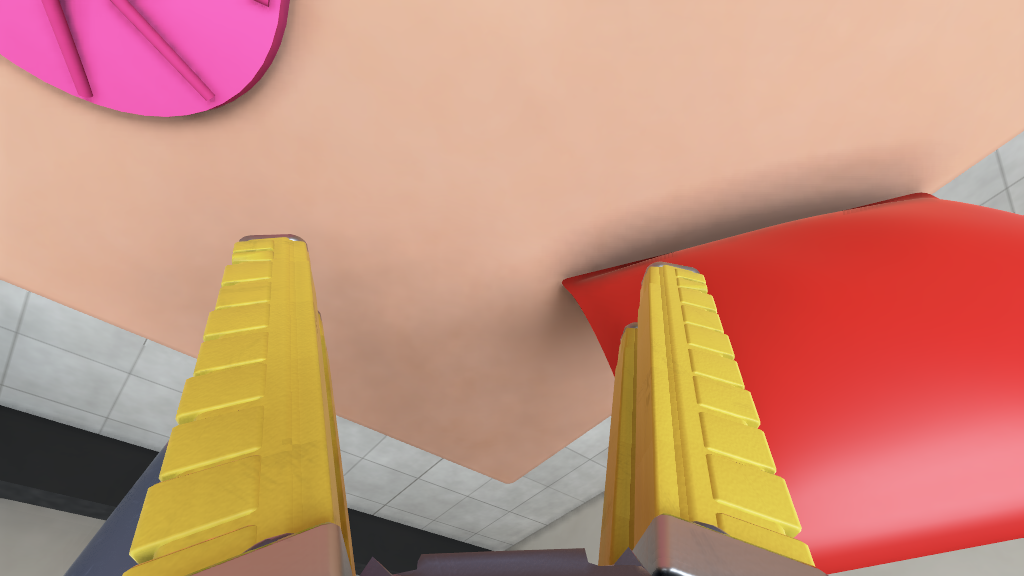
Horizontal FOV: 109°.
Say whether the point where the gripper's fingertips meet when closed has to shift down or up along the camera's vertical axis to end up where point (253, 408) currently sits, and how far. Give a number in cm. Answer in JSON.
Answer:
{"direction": "down", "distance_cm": 1.8}

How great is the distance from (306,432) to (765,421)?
6.70 inches

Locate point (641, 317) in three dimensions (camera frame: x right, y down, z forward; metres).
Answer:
(0.044, 0.010, 0.123)

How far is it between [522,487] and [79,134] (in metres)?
2.06

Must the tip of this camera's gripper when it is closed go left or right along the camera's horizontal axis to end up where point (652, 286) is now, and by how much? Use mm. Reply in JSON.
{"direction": "right", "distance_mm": 60}

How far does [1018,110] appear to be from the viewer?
0.27 m

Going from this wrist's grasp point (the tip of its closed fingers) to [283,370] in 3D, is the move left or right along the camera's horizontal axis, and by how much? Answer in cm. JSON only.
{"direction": "left", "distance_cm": 3.5}

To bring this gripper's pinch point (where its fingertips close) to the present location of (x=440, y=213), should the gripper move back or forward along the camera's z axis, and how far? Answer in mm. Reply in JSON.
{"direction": "forward", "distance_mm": 128}

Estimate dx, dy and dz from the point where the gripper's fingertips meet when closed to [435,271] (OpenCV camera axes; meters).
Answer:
(-0.051, -0.017, 0.155)

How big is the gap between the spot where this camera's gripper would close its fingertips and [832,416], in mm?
149

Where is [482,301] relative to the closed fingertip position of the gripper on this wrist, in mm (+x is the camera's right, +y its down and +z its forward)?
(-14, 9, 175)

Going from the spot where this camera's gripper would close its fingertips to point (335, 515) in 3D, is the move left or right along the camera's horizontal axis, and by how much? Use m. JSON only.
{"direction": "left", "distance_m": 0.016}

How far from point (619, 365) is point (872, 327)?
4.78 inches

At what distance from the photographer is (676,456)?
71mm

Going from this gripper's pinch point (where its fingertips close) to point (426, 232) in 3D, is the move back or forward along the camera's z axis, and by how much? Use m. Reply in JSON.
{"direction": "forward", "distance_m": 0.135}

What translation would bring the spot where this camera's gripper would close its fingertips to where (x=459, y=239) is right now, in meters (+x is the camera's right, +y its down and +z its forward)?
(-0.030, -0.041, 0.141)

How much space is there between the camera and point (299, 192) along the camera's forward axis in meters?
0.26

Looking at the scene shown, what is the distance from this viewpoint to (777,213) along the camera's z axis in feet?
0.98

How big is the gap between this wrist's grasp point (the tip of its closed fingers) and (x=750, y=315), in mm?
138

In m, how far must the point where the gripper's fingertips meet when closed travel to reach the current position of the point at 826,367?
0.15
